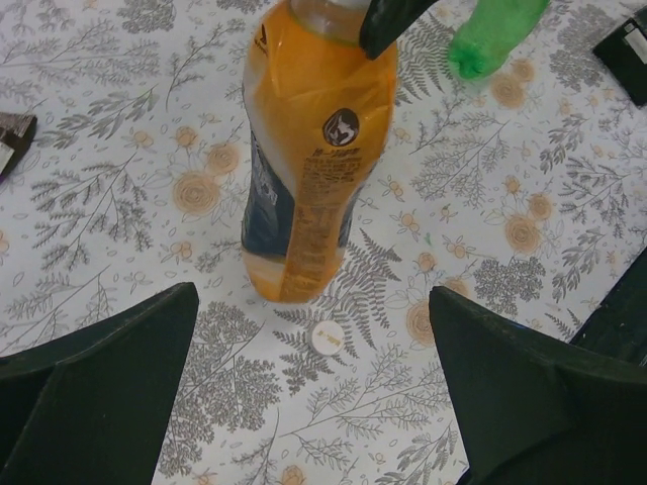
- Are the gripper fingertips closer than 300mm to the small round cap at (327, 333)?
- Yes
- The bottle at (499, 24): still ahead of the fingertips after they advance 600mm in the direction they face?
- No
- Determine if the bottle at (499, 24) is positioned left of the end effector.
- No
